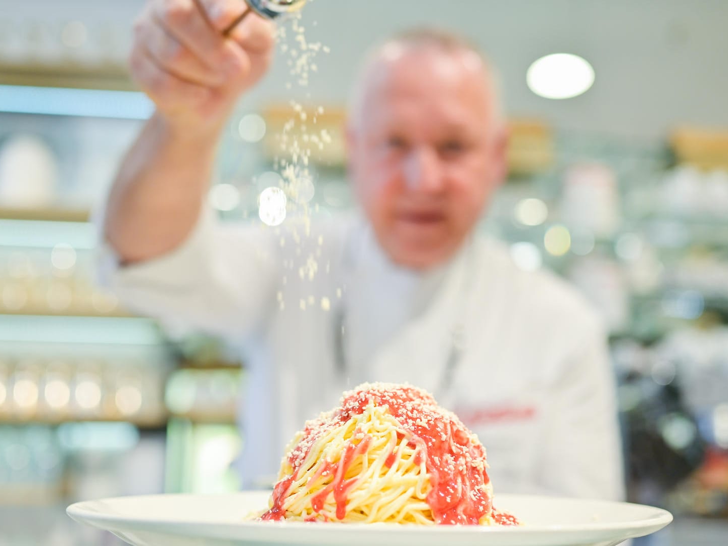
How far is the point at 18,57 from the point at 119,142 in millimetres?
588

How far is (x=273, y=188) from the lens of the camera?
102cm

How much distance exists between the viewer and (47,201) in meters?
3.60

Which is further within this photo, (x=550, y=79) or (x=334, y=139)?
(x=550, y=79)

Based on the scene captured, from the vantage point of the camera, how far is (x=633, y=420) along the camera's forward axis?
11.5ft

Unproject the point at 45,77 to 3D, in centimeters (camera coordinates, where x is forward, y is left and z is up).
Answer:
(362, 141, 87)

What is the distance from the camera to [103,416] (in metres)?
3.43

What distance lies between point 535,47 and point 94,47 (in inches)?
99.1

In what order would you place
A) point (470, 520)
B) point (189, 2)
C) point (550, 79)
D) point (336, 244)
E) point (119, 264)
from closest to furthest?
point (470, 520) < point (189, 2) < point (119, 264) < point (336, 244) < point (550, 79)

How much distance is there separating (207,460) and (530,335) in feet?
6.96

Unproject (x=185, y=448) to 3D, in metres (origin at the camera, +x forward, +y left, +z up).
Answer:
(3.52, 0.77, -0.75)

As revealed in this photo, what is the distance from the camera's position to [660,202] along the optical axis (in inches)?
154

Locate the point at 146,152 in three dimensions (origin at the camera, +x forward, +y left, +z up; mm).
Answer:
(1340, 355, 197)

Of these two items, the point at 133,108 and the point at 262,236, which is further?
the point at 133,108

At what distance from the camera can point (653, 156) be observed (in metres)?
4.09

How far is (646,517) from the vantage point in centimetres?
63

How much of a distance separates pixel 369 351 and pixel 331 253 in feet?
0.80

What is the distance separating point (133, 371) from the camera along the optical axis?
3.60 m

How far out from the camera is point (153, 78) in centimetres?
104

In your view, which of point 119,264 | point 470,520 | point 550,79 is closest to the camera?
point 470,520

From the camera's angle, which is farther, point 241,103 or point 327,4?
point 327,4

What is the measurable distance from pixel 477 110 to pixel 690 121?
3.61 meters

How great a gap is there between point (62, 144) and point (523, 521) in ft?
12.0
